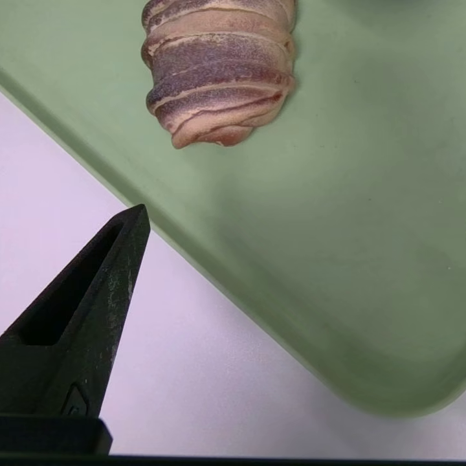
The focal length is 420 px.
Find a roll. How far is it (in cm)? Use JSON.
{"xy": [219, 72], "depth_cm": 16.4}
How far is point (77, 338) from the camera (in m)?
0.07
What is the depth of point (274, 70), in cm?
17.2
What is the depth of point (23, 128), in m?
0.24
